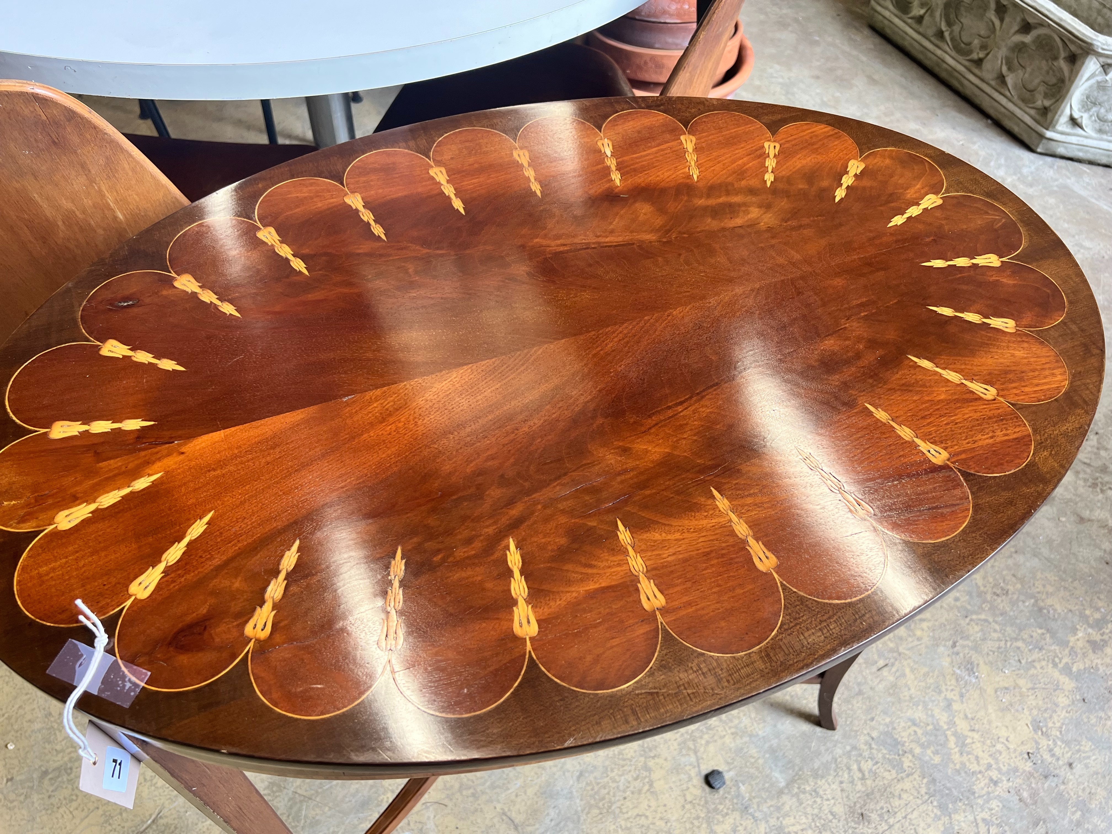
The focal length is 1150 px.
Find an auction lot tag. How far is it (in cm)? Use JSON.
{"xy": [109, 770], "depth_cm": 70.9}
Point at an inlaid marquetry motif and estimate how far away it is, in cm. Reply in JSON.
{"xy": [101, 503], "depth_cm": 72.5}
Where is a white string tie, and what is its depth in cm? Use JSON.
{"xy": [85, 679], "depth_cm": 65.2}
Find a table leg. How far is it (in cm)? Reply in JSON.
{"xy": [830, 691], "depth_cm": 107.5}
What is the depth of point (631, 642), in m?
0.682
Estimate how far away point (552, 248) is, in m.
0.891
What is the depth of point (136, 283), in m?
0.843
